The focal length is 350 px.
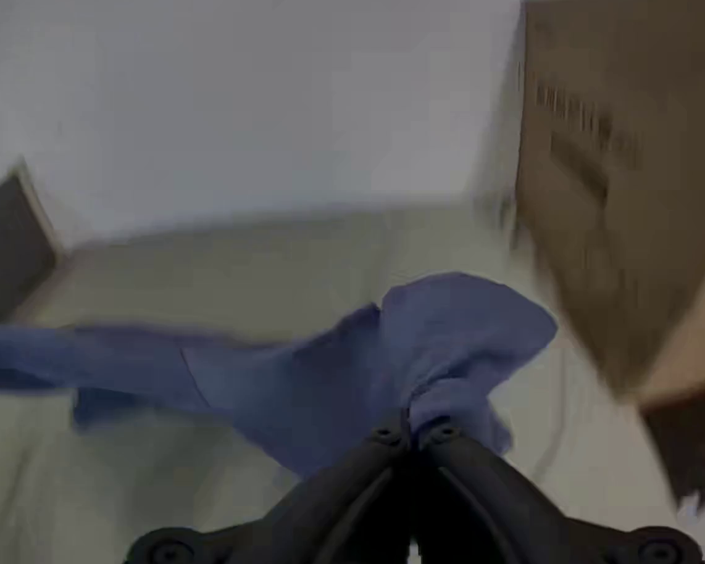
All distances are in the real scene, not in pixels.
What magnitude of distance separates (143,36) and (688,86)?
0.98m

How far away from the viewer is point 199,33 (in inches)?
23.60

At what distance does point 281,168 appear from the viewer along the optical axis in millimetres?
810

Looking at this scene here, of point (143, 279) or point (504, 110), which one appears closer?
point (504, 110)

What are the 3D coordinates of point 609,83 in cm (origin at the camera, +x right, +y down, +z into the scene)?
(30.2, -24.4, 29.9)

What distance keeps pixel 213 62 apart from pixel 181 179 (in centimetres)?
32.3

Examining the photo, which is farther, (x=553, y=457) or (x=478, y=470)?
(x=553, y=457)

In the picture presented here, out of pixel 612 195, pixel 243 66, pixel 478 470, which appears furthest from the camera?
pixel 243 66

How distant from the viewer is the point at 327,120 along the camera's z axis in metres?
0.72

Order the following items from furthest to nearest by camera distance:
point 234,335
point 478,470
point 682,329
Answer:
point 234,335
point 682,329
point 478,470

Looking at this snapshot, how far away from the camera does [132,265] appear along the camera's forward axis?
0.79 m

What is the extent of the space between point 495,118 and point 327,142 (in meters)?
0.38

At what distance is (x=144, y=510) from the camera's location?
1.086 ft

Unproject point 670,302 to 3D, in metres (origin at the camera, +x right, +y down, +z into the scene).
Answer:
(0.305, 0.023, 0.243)

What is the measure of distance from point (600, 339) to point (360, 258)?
42.8 cm

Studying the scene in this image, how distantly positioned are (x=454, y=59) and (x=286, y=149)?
0.42 meters

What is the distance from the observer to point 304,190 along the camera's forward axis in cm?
84.4

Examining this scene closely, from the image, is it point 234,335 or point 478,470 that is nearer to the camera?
point 478,470

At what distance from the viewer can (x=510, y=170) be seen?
0.75m

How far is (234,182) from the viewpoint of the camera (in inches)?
33.26

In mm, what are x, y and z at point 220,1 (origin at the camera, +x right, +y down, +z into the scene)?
(-305, -576, 554)

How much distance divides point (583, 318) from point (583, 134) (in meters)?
0.27

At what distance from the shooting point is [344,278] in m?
0.61
